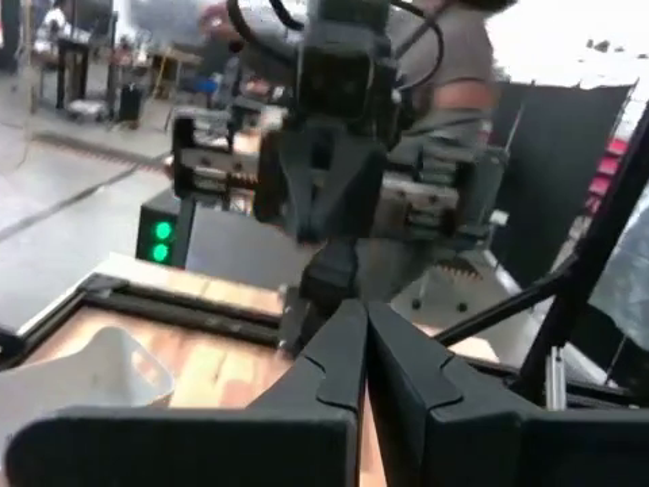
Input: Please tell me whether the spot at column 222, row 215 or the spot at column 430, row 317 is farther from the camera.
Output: the spot at column 430, row 317
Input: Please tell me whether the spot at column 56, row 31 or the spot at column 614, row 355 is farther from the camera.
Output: the spot at column 56, row 31
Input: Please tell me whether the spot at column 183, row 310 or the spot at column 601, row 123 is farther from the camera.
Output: the spot at column 601, row 123
